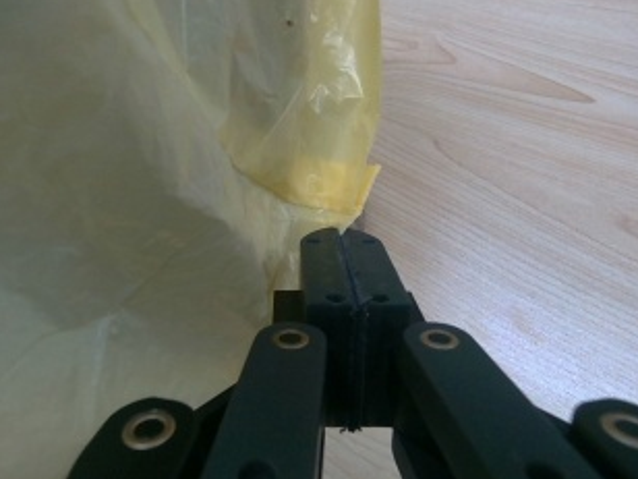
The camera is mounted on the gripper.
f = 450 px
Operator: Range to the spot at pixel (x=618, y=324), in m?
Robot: 0.188 m
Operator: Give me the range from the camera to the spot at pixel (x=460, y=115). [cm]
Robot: 24.0 cm
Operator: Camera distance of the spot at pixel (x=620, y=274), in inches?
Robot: 7.6 in
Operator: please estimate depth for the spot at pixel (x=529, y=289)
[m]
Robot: 0.202 m
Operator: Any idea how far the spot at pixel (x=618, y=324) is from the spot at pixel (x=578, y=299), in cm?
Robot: 1.6 cm
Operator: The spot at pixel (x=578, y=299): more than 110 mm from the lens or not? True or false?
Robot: True
